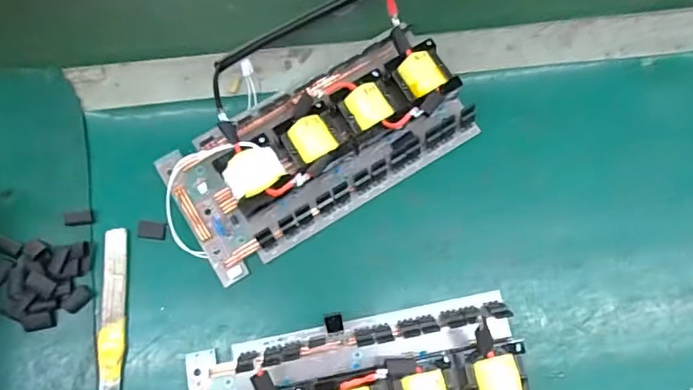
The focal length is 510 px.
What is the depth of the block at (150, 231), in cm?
47.5
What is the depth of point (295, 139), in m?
0.449
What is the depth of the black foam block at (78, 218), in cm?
47.2
